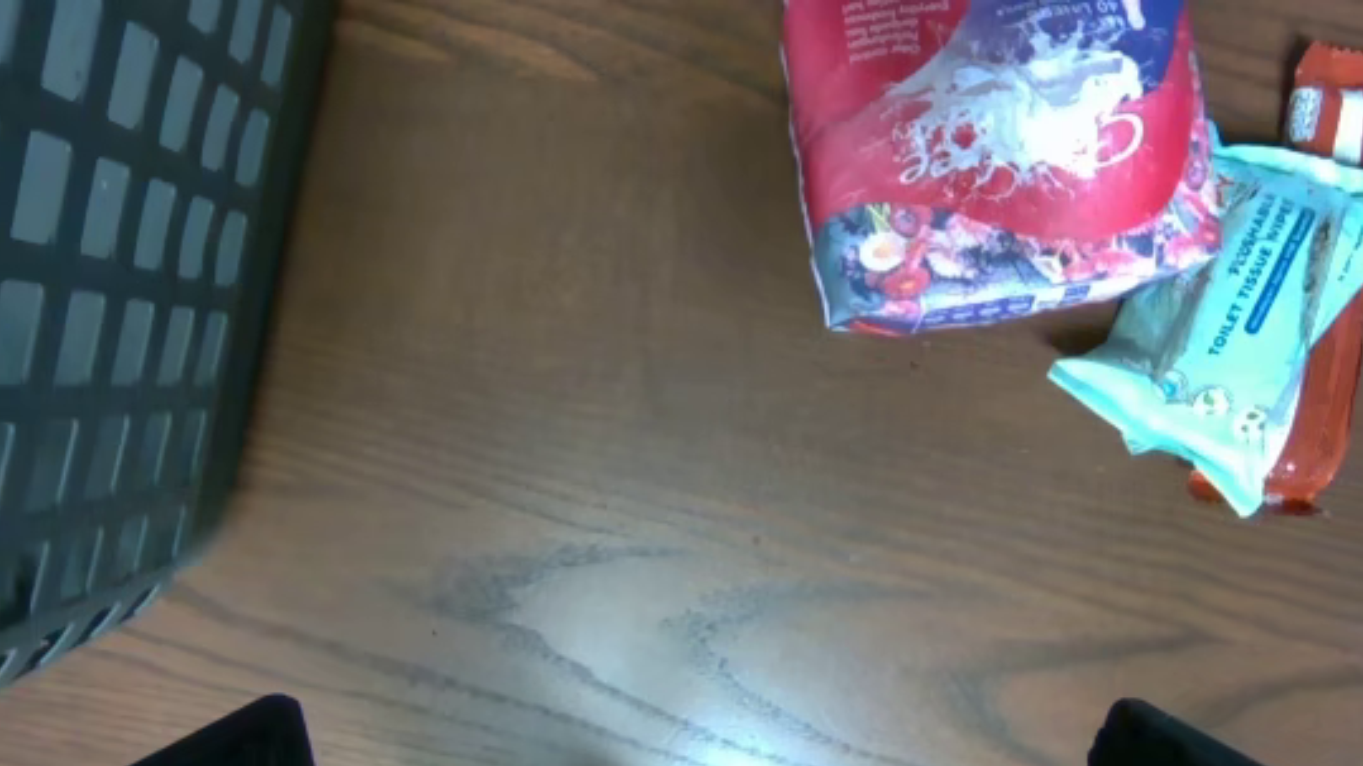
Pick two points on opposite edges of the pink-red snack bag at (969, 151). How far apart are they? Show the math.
Real size ≈ 13.2 cm
Opposite edges: (803, 172), (1204, 122)
Size in the image = √((1204 − 803)² + (172 − 122)²) = 404 px
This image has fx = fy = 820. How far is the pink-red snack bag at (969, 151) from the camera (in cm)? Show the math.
Depth = focal length × real size / size in the image = 820 × 13.2 / 404 = 26.8 cm
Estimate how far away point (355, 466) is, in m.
0.34
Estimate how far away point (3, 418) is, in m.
0.21
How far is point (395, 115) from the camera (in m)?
0.34
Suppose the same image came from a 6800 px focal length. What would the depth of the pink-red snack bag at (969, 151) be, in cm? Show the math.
Depth = focal length × real size / size in the image = 6800 × 13.2 / 404 = 222.2 cm
